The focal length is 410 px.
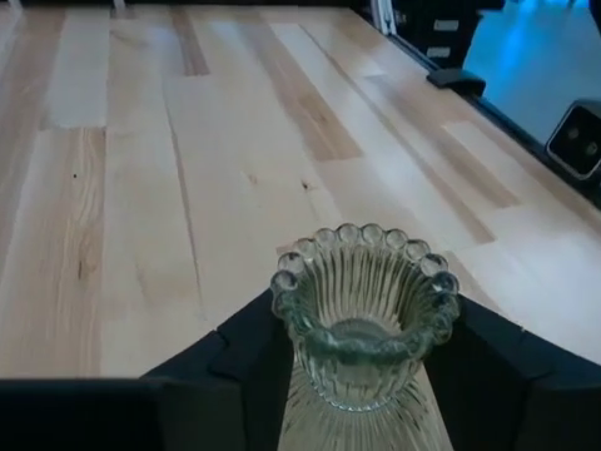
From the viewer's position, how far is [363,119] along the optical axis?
0.35 m

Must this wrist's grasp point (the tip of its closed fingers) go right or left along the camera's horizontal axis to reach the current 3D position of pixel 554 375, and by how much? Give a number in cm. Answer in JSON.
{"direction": "right", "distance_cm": 2.1}

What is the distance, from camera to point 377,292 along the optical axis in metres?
0.10

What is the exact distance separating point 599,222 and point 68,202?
34.1 centimetres

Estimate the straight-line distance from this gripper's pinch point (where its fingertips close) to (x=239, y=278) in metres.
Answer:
0.12

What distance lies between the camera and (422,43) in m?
0.65

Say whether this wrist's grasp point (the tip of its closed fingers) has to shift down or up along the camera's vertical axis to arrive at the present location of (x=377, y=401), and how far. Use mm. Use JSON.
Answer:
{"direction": "down", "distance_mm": 23}

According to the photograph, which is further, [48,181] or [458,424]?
[48,181]

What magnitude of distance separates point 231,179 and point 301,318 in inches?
8.09

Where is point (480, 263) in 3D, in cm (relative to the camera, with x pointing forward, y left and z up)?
(22.7, -10.3, -2.2)

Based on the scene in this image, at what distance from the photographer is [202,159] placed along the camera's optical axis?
0.968ft

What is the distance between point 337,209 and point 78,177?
17.1 centimetres

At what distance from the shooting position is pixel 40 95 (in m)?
0.36

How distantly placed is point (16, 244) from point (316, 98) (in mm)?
264

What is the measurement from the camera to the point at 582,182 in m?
0.28

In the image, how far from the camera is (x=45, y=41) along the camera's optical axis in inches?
17.69

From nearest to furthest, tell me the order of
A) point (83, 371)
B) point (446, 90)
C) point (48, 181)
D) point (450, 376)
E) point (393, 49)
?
1. point (450, 376)
2. point (83, 371)
3. point (48, 181)
4. point (446, 90)
5. point (393, 49)

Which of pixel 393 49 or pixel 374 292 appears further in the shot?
pixel 393 49

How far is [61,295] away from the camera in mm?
201

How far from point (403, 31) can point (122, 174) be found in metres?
0.53

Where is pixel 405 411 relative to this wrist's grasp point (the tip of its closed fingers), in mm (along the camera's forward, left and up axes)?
(48, -26, -53)

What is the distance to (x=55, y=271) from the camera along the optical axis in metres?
0.21

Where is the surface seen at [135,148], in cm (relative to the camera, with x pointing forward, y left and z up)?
(30.2, 12.0, 5.6)

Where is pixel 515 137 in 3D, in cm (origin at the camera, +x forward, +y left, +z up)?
(34.0, -18.5, 7.6)

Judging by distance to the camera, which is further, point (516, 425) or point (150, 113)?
point (150, 113)

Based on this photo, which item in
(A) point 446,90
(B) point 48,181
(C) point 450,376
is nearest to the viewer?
(C) point 450,376

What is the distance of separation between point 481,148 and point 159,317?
0.27m
